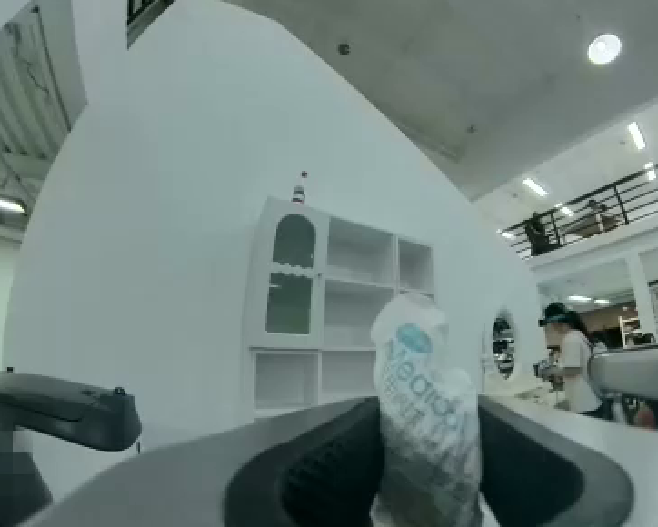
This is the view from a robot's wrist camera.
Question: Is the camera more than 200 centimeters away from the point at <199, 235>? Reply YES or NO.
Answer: NO

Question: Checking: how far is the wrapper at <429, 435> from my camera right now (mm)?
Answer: roughly 79 millimeters

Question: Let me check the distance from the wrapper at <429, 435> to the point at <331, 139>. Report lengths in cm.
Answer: roughly 200.0 centimeters

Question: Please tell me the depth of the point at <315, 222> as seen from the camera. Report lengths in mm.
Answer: roughly 1342 millimeters

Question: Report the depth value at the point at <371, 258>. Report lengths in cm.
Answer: roughly 169.9 centimeters

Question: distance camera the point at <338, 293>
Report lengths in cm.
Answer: roughly 156.3 centimeters

